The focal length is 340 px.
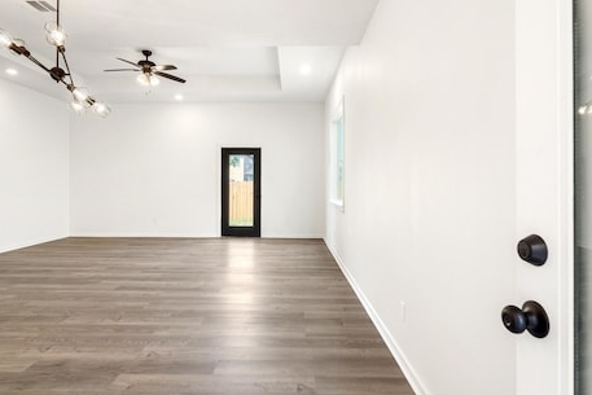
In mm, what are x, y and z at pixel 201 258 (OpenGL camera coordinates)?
(-1547, -977, -5589)

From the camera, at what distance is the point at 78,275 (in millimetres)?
4534

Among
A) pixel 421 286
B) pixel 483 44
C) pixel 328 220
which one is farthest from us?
pixel 328 220

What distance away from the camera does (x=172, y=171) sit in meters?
7.55

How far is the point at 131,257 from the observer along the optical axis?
5.68 m

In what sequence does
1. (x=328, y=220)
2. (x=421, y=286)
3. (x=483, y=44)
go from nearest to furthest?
(x=483, y=44) < (x=421, y=286) < (x=328, y=220)

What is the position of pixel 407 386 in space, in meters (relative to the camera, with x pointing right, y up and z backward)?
(0.66, -1.12, -2.13)

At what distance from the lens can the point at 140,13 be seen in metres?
3.01

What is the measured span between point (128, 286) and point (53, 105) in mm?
5185

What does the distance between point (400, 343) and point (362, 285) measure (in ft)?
4.04

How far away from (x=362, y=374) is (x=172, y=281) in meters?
2.83

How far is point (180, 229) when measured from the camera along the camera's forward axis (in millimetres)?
7591

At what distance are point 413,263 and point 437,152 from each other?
0.72m

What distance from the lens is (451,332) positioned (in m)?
1.64

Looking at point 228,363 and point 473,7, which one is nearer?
point 473,7

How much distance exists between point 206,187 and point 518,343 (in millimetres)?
7264

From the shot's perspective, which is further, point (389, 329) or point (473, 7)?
point (389, 329)

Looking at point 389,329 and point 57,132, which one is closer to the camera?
point 389,329

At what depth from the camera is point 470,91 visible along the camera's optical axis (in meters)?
1.40

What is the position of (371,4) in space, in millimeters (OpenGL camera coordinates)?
(640, 1660, -2892)

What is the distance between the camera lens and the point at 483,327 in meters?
1.37

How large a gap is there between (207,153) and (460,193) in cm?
666

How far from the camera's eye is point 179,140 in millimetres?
7519
